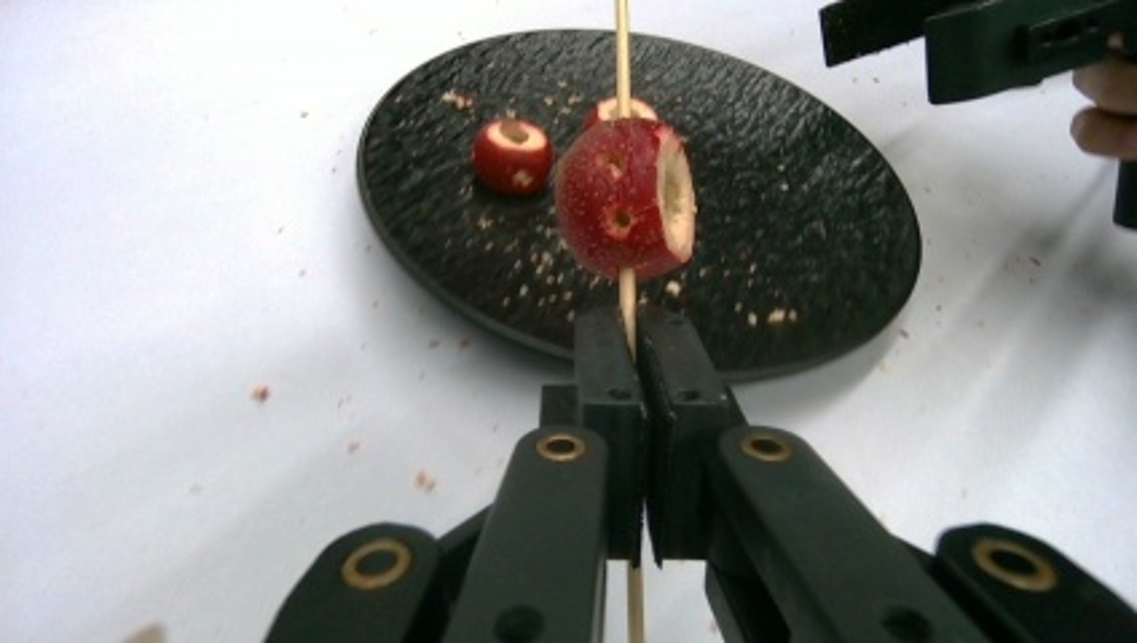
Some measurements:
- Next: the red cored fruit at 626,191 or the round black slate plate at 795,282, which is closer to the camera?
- The closer one is the red cored fruit.
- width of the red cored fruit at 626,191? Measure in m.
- It measures about 0.021 m.
